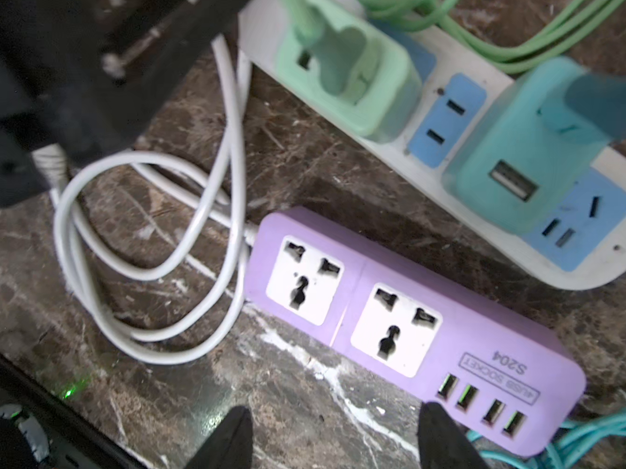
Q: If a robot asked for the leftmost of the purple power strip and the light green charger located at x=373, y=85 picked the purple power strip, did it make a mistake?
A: yes
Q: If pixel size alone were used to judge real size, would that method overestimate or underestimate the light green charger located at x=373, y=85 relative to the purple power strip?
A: overestimate
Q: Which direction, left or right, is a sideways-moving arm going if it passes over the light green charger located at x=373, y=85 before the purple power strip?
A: right
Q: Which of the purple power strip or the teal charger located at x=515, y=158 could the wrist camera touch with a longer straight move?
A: the purple power strip
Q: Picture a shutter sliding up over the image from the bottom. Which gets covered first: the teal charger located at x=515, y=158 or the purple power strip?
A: the purple power strip
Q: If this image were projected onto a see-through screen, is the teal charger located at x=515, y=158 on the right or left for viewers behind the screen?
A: left
